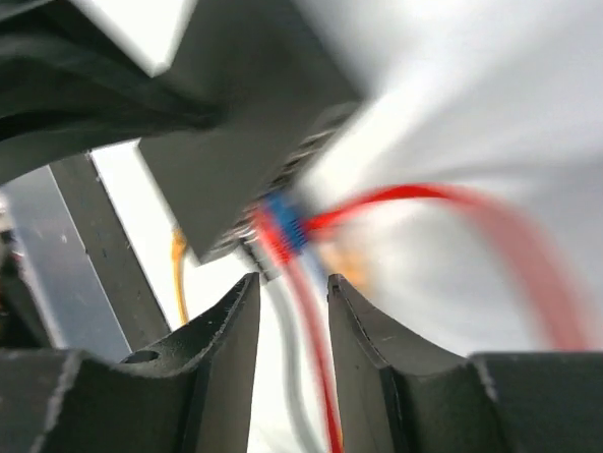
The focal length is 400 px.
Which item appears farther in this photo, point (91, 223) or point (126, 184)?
point (91, 223)

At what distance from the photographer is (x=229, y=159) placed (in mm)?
213

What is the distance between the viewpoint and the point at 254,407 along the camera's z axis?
31.8 centimetres

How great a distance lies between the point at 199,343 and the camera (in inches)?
3.23

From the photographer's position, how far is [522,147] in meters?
0.142

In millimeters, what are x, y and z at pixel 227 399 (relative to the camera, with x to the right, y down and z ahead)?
(-14, 34, 76)

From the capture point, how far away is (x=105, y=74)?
161mm

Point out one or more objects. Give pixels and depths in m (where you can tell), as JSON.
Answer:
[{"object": "blue plug", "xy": [286, 225], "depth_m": 0.218}, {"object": "red cable", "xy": [318, 335]}]

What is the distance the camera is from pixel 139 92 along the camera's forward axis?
17.8cm

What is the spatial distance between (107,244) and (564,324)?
42.9 cm

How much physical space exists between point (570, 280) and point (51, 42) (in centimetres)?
20.0

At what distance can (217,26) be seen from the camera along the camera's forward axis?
19.2 cm

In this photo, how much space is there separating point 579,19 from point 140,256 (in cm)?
37.4

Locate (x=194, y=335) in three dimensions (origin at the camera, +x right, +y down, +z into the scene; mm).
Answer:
(-24, 24, 87)

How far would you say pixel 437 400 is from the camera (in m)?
0.043

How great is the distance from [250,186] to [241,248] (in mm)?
66

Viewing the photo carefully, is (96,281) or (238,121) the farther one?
(96,281)

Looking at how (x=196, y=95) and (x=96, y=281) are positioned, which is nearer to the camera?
(x=196, y=95)
